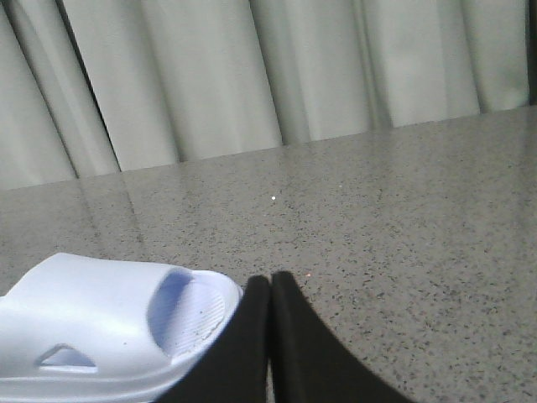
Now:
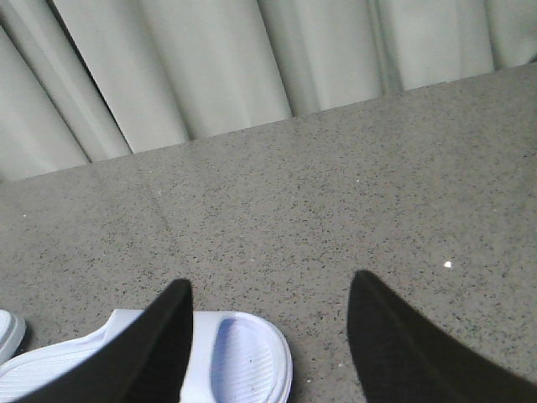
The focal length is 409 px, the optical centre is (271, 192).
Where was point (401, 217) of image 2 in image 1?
[381, 210]
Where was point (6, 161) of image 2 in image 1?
out of view
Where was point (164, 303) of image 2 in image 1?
on the gripper
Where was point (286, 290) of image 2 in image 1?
[253, 265]
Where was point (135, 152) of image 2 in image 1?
[124, 170]
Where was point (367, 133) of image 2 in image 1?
[354, 155]
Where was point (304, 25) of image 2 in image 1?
[299, 57]
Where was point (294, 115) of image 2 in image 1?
[285, 144]
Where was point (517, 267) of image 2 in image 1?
[501, 244]
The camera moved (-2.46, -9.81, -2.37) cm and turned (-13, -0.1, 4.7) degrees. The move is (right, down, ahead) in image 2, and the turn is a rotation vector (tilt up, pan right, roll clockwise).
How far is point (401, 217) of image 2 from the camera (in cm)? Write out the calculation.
In image 1: (381, 210)
Lens distortion: small
With the camera's turn undone = (381, 210) rotated by (13, 0.1, -4.7) degrees = (381, 107)
Disparity in y = 107 − 217 = -110 px
Pixels from centre = 107 − 192 = -85 px
Depth = (focal length × move down − pixels from centre × move ahead) ÷ disparity = (409 × (-9.81) − (-85) × (-2.37)) ÷ (-110) = (-4012.29 − 201.45) ÷ (-110) = -4213.74 ÷ (-110) = 38.3 cm
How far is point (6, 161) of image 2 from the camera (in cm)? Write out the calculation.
In image 1: out of view, so can't triangulate
Estimated depth ≈ 68.4 cm
